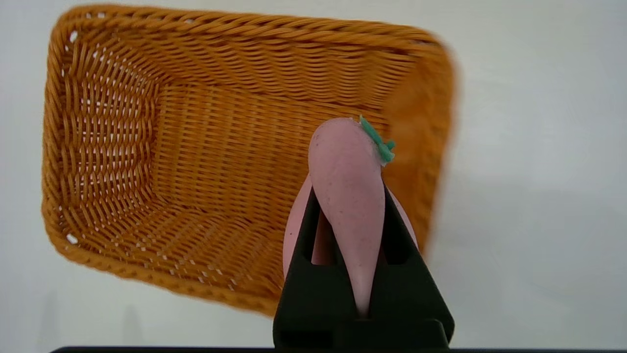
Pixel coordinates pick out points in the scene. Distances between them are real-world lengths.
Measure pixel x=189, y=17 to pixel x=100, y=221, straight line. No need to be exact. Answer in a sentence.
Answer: The distance is about 175 mm.
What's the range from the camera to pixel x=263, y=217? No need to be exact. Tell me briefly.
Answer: Approximately 284 mm.
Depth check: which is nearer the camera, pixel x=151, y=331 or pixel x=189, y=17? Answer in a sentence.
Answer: Pretty sure it's pixel x=189, y=17.
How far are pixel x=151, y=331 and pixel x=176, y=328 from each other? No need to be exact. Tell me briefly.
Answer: ~31 mm
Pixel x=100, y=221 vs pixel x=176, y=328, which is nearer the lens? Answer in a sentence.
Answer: The closer one is pixel x=100, y=221.
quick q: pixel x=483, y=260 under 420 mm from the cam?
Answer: Yes.
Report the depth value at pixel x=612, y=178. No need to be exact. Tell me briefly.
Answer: 238 mm or so.
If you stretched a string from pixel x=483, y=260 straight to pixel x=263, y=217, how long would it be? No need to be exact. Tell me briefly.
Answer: Close to 189 mm.
